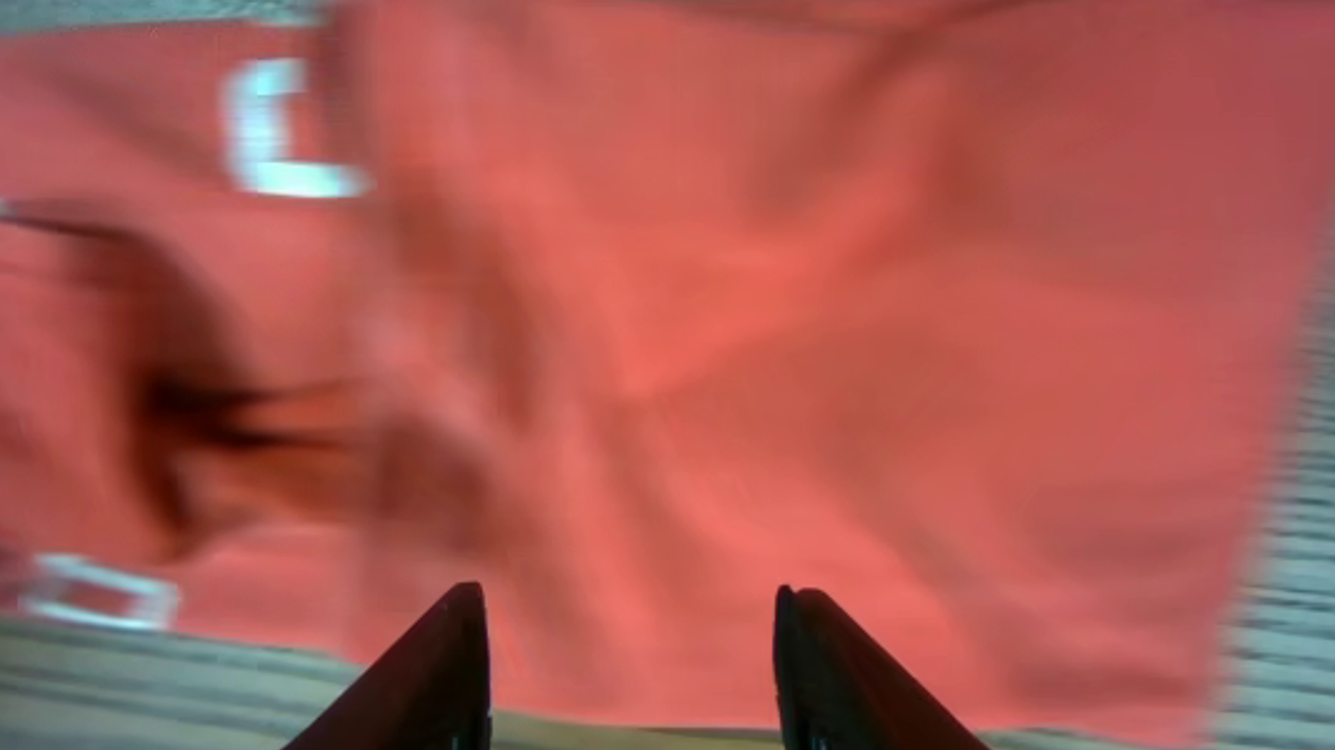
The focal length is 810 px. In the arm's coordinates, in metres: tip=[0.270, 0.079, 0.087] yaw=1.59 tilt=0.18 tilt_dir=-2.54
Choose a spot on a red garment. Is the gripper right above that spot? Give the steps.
Red garment: pixel (798, 293)
Going straight down, the gripper lands at: (695, 362)
Error right in the image ≈ 0.023 m
Error up in the image ≈ 0.017 m
Image right, in the arm's axes = (cos(yaw), sin(yaw)) = (cos(1.59), sin(1.59)) = (-0.019, 1.000)
Image up, in the arm's axes = (-sin(yaw), cos(yaw)) = (-1.000, -0.019)
Move = error right × image right + error up × image up = 0.023 × (-0.019, 1.000) + 0.017 × (-1.000, -0.019) = (-0.017, 0.023) m
Goal = tip + move = (0.270, 0.079) + (-0.017, 0.023) = (0.253, 0.102) m
Length of the move = √((-0.017)² + 0.023²) = 0.029 m
Lined up (within 0.02 m)? 0.029 ≥ 0.02, so no
